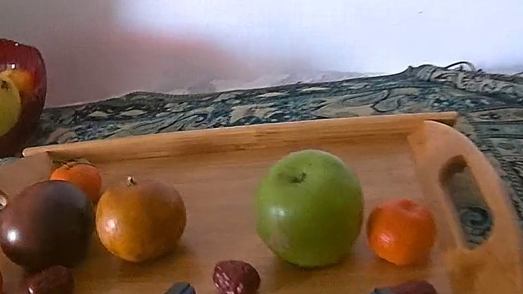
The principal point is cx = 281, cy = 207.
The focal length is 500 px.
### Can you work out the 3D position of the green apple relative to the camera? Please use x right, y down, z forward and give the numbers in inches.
0.5, 0.5, 9.5

